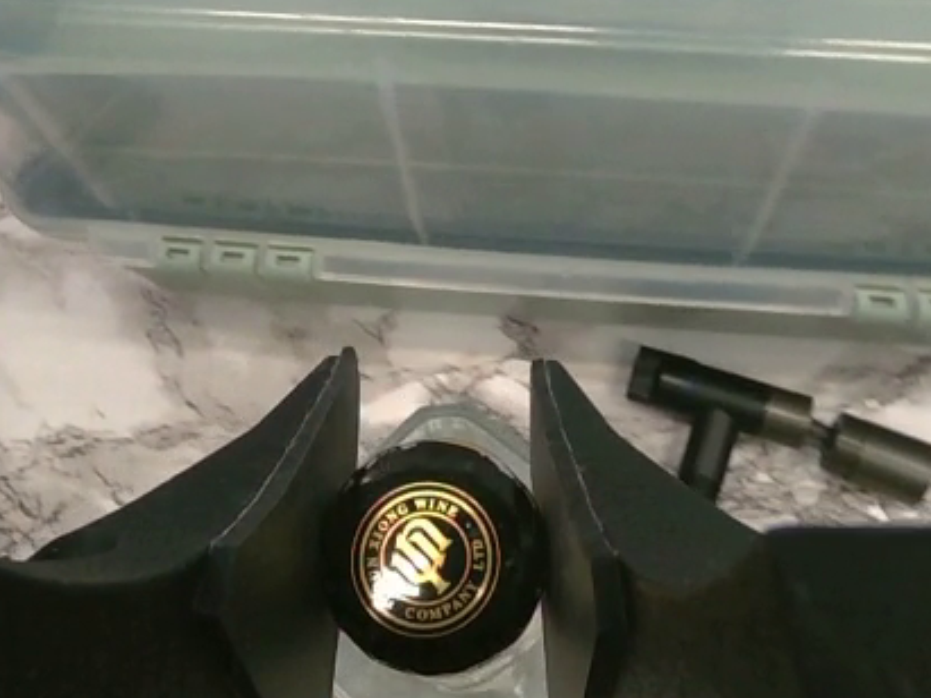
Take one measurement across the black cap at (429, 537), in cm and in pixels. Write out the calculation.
Physical span ≈ 2.8 cm
Endpoints: (411, 446), (457, 672)
Span in the image = sqrt((457 - 411)^2 + (672 - 446)^2) = 231 px
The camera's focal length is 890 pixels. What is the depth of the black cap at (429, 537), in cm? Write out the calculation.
Depth = focal length * physical span / span in the image = 890 * 2.8 / 231 = 10.8 cm
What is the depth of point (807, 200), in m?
0.265
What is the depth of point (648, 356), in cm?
38.3
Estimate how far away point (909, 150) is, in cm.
23.8
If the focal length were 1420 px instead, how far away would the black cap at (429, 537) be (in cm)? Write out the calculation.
Depth = focal length * physical span / span in the image = 1420 * 2.8 / 231 = 17.2 cm
